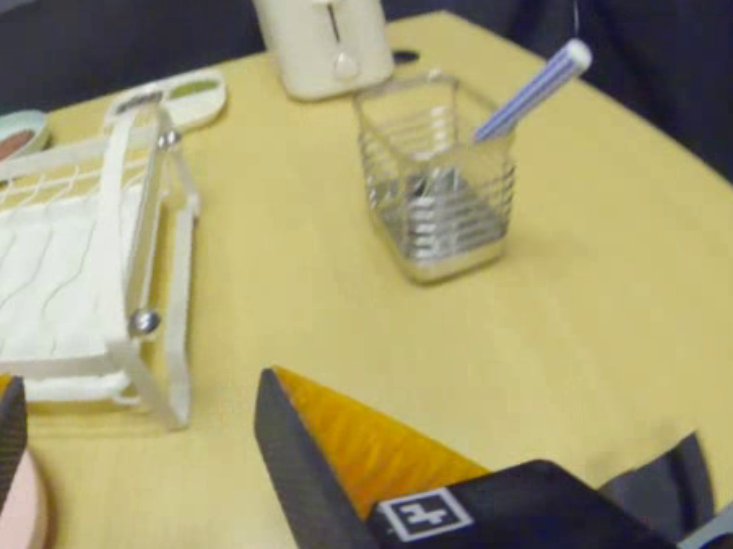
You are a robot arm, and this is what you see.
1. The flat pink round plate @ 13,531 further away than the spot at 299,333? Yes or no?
no
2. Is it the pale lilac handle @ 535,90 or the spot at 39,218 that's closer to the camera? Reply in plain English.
In the depth comparison of the pale lilac handle @ 535,90 and the spot at 39,218, the closer one is the pale lilac handle @ 535,90.
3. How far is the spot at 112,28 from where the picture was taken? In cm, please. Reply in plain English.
The depth of the spot at 112,28 is 64.9 cm.
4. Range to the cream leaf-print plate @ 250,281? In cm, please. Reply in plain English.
I can't tell, because I don't see any cream leaf-print plate.
